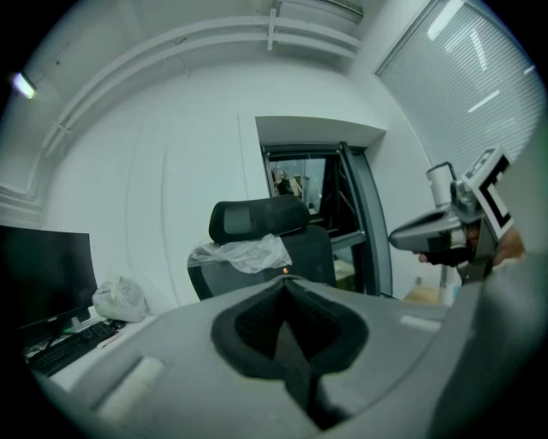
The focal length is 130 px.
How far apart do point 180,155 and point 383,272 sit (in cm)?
216.0

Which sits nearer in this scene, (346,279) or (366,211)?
(366,211)

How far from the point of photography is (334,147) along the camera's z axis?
1127 mm

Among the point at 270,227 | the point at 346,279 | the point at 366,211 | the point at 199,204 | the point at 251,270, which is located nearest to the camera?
the point at 251,270

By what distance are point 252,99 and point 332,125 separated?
2.214 feet

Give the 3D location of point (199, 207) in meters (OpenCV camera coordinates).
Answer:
(-0.419, -0.058, 0.629)

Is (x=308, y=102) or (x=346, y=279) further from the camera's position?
(x=346, y=279)

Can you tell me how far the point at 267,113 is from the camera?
2.465 ft

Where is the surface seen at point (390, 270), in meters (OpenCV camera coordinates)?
(1.335, 0.626, 1.184)

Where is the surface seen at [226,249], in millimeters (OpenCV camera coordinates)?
(-174, 105, 410)

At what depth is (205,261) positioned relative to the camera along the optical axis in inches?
15.06

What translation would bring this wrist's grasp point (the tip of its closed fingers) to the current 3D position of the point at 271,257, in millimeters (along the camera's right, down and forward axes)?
(-30, 84, 325)

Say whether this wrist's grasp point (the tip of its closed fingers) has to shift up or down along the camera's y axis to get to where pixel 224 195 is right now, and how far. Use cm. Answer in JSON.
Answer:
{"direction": "up", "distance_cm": 16.9}

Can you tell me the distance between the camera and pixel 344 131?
0.981 metres

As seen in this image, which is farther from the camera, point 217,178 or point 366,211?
point 366,211

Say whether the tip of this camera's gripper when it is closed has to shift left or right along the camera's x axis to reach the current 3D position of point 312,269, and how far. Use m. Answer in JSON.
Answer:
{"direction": "right", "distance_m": 0.121}

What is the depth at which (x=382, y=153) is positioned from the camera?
109.2 centimetres

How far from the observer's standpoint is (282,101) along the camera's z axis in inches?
31.15

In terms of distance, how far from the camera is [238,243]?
1.428 ft

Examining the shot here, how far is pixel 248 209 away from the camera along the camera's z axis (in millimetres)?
504

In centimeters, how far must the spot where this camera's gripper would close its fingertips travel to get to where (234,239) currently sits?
36.5

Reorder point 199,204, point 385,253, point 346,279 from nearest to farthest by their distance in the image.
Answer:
point 199,204, point 385,253, point 346,279

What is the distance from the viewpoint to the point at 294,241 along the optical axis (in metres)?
0.493

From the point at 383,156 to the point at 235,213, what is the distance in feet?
5.168

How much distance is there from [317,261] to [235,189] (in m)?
0.526

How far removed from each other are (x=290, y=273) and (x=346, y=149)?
1.275m

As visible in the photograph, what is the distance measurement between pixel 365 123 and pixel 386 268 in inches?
61.65
